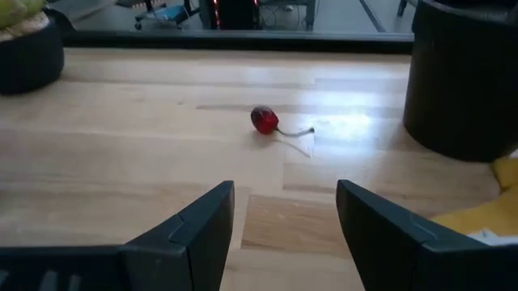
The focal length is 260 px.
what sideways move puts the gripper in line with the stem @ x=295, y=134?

right by 1.5 centimetres

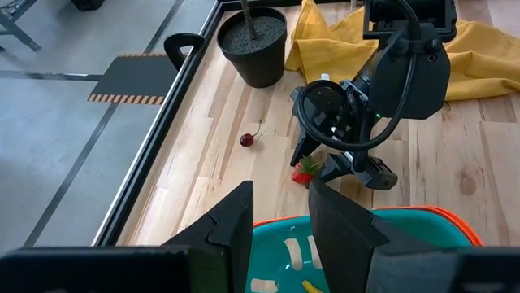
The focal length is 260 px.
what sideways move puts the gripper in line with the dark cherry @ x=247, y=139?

left by 3.4 centimetres

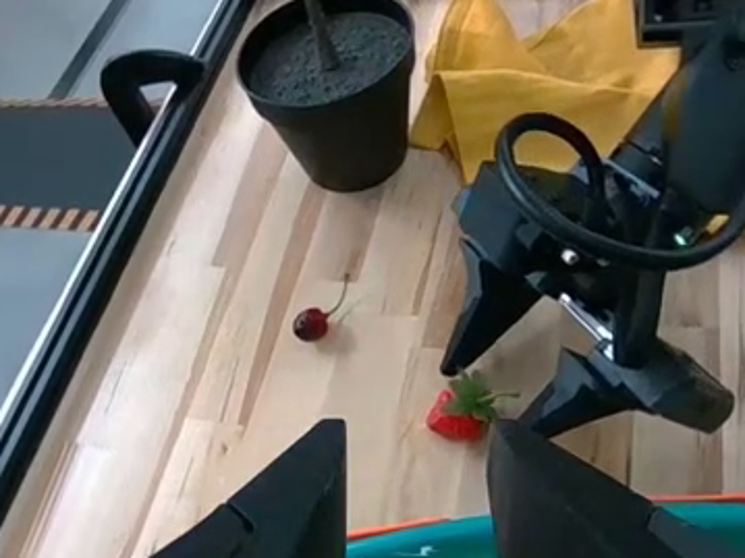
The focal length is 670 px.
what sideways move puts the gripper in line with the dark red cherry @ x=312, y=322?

left by 4.6 centimetres

